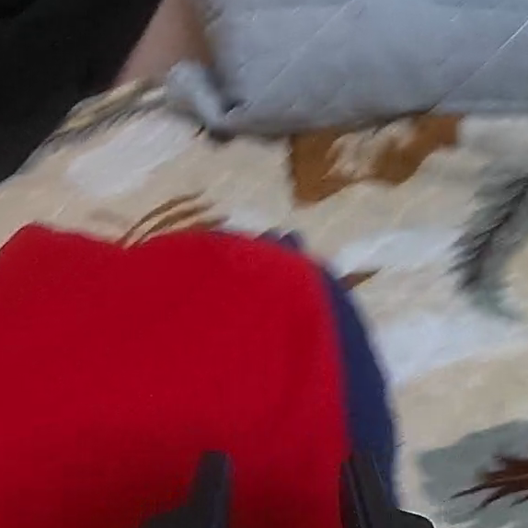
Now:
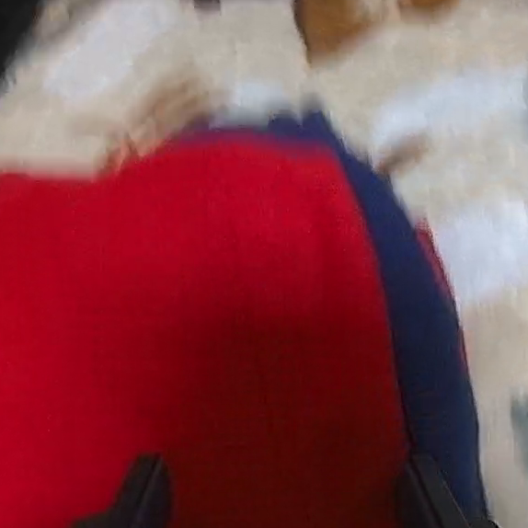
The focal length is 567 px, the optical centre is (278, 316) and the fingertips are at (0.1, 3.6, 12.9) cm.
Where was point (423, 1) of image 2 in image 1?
[387, 172]
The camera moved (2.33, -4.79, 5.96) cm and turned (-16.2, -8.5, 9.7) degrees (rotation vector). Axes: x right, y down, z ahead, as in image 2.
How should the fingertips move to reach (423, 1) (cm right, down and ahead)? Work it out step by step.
Same point in image 1: (387, 172)
Lens distortion: too large to triangulate
Depth by eye: about 23.7 cm
Right of the camera: about 7.0 cm
Down from the camera: about -15.3 cm
From the fingertips = (right, down, depth) - fingertips = (7.0, -15.3, 23.7) - (0.1, 3.6, 12.9) = (6.9, -18.9, 10.8) cm
Between the fingers? no
